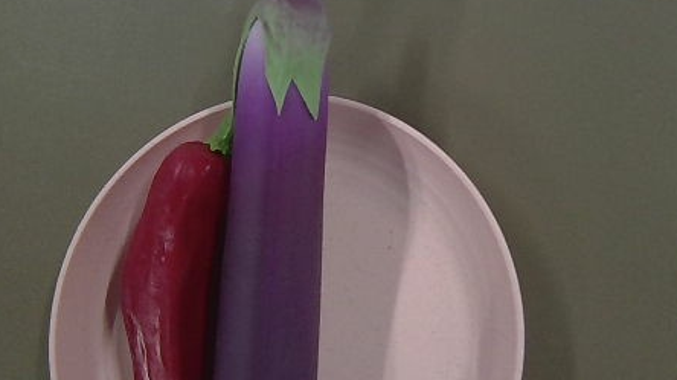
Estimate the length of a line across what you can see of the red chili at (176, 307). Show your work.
Actual size ≈ 3.9 cm
Edge pixels: (122, 303), (213, 311)
Apparent size = sqrt((213 - 122)^2 + (311 - 303)^2) = 91 px
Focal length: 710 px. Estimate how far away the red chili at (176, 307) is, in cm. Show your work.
Depth = focal length * actual size / apparent size = 710 * 3.9 / 91 = 30.4 cm
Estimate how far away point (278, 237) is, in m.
0.28
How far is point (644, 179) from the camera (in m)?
0.31
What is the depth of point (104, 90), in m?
0.35
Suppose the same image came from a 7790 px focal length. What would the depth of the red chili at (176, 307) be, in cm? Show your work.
Depth = focal length * actual size / apparent size = 7790 * 3.9 / 91 = 333.9 cm
